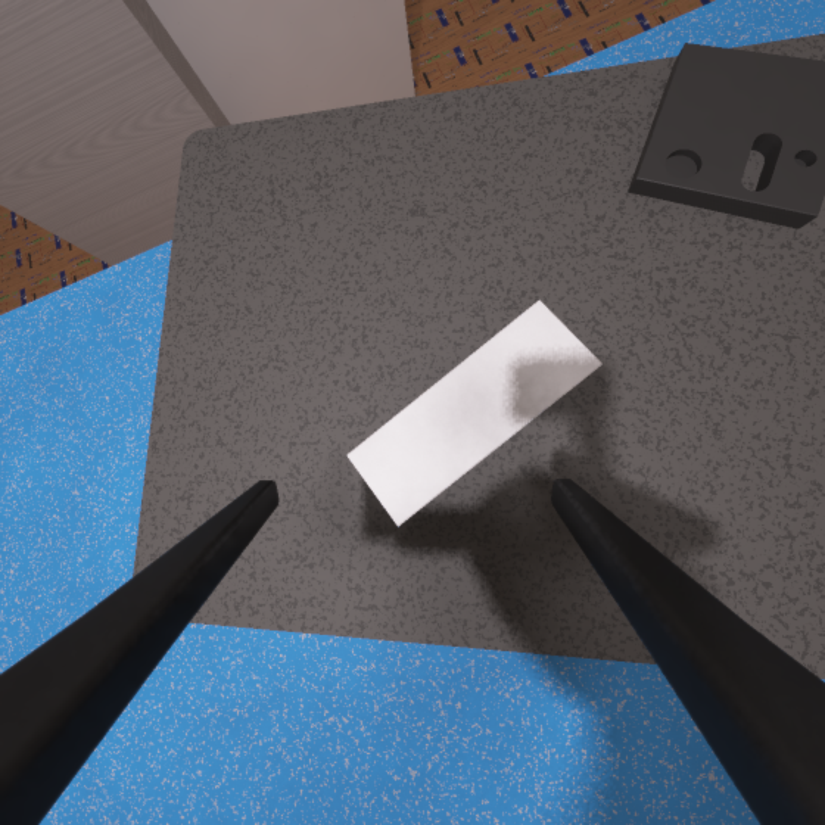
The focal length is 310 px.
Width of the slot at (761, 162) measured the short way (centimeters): 1.5
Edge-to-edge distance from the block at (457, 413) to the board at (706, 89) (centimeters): 12.1
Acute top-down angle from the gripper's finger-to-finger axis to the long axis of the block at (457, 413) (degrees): 38
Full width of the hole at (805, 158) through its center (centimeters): 1.1
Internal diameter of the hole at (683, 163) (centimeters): 2.1
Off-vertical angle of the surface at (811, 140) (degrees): 90
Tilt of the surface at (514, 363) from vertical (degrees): 90
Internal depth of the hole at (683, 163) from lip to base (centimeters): 0.4
